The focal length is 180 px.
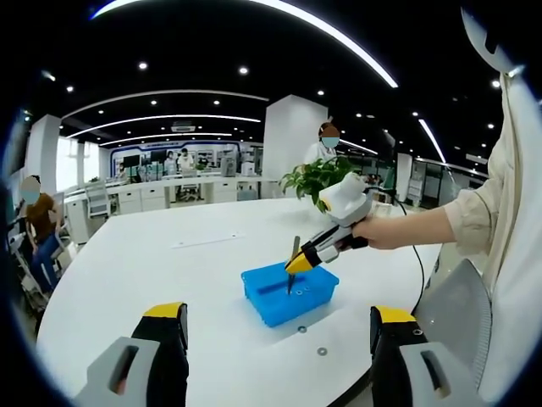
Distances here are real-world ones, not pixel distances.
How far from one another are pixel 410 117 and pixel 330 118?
1.871 metres

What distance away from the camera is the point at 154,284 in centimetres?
32.3

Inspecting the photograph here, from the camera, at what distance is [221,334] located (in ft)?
0.788

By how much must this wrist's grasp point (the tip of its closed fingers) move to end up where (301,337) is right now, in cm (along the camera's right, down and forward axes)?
(3.2, 13.8, 13.5)

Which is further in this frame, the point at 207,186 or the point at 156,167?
the point at 156,167

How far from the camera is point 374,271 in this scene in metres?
0.445

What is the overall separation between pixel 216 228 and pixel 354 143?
5268 millimetres

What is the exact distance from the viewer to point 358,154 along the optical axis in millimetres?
4870

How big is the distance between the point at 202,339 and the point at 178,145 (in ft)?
20.525

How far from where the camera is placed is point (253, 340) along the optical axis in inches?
9.39

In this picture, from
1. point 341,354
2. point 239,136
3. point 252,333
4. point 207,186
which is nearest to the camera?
point 341,354

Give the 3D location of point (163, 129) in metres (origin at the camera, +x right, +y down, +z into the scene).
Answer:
(-3.931, -3.029, 4.465)

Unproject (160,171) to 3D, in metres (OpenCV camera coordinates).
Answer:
(-3.645, -1.447, 4.360)

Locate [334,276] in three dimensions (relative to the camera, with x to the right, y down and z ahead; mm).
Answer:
(109, 117, 341)

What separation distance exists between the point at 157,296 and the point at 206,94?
4.345 m

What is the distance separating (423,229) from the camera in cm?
21.7

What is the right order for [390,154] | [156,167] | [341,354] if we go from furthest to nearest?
1. [156,167]
2. [390,154]
3. [341,354]

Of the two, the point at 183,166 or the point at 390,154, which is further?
the point at 183,166

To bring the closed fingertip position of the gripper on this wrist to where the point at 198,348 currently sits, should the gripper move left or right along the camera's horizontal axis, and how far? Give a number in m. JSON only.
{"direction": "left", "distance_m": 0.132}

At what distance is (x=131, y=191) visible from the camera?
1.855m

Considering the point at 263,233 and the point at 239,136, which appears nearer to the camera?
the point at 263,233

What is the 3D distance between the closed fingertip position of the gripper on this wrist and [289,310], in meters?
0.185

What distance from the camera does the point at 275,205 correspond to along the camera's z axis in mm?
1153

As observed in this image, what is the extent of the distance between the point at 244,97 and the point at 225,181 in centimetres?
233.6

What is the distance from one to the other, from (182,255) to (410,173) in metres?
6.336

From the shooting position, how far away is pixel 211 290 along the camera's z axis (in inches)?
13.70

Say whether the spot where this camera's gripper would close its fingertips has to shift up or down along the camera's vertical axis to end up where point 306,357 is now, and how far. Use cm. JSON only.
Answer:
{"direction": "down", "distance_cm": 15.1}
